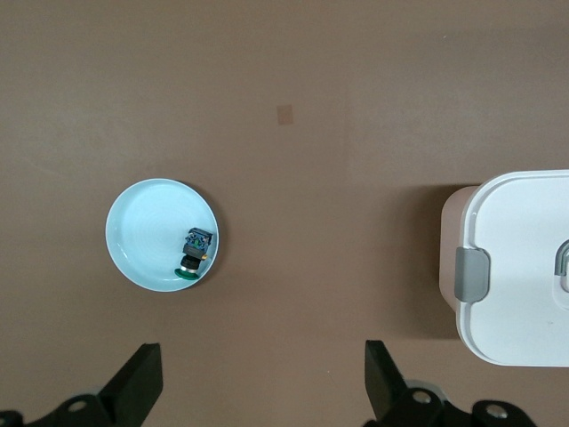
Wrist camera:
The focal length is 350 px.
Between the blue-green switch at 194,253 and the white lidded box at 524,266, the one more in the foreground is the white lidded box.
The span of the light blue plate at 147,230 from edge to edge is 7.3 inches.
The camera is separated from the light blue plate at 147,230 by 22.4 inches.
